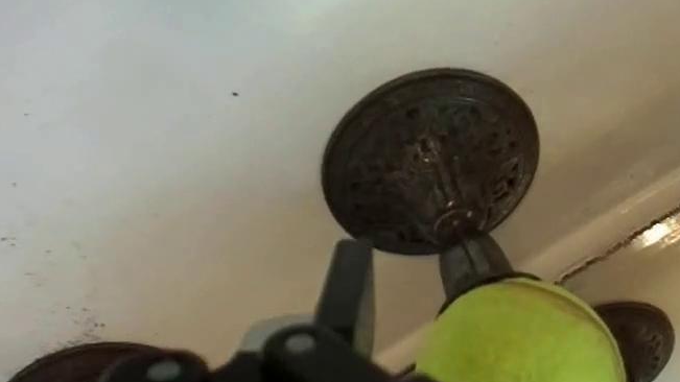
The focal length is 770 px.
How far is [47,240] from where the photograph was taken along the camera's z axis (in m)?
0.317

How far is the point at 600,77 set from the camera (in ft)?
0.998

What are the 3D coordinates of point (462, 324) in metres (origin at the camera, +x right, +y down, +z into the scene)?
(0.036, 0.039, 0.222)

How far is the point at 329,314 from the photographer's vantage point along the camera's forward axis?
0.128 metres

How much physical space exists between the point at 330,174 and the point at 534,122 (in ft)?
0.284

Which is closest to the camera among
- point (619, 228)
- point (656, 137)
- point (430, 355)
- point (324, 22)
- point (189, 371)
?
point (189, 371)

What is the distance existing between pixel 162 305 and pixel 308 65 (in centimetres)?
13.2

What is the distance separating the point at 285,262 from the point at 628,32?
17.4 cm

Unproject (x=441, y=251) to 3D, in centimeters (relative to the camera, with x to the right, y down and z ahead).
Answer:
(3.7, 2.2, 28.0)

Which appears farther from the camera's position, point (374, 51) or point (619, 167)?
point (619, 167)

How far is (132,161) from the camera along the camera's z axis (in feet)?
0.980

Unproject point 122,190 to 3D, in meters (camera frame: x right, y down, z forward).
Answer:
(-0.082, -0.001, 0.306)

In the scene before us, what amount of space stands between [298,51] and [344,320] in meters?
0.169

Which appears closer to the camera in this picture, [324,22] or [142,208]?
[324,22]

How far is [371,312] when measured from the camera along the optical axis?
0.146 meters

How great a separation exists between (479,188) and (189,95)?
11.6 cm

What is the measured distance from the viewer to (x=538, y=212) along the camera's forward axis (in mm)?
345

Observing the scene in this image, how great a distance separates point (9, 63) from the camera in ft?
0.881

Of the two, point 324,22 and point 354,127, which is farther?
point 354,127

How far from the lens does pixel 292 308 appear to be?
0.361m

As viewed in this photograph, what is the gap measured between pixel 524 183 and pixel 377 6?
0.107 meters

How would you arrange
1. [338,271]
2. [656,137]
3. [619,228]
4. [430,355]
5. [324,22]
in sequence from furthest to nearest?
1. [619,228]
2. [656,137]
3. [324,22]
4. [430,355]
5. [338,271]

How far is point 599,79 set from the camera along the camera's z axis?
1.000 feet
